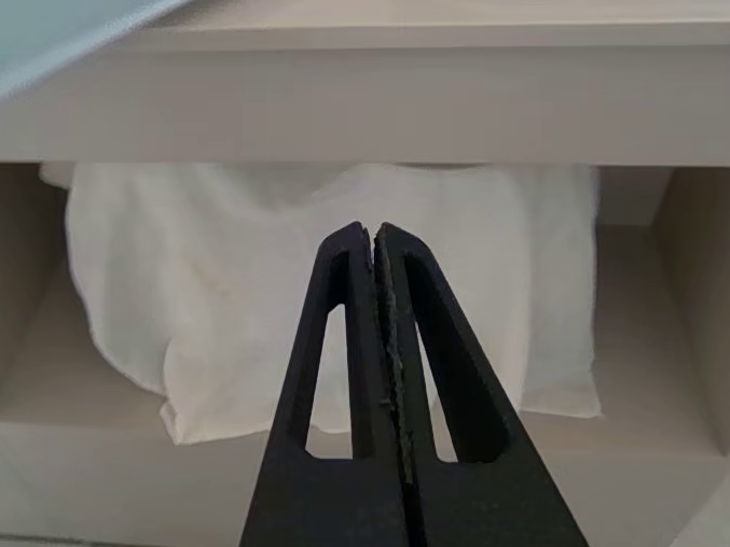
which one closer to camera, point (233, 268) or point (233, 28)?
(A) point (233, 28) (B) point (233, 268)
(A) point (233, 28)
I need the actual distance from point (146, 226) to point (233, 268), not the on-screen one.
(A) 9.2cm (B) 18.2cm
(A) 9.2cm
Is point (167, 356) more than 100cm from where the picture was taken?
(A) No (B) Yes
(A) No
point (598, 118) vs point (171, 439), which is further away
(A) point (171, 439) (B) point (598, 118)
(A) point (171, 439)
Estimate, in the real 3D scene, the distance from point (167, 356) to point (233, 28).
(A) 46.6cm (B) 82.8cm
(A) 46.6cm
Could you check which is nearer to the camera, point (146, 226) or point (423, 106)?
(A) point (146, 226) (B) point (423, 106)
(B) point (423, 106)
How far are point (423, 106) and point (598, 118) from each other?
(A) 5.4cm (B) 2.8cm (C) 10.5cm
(C) 10.5cm
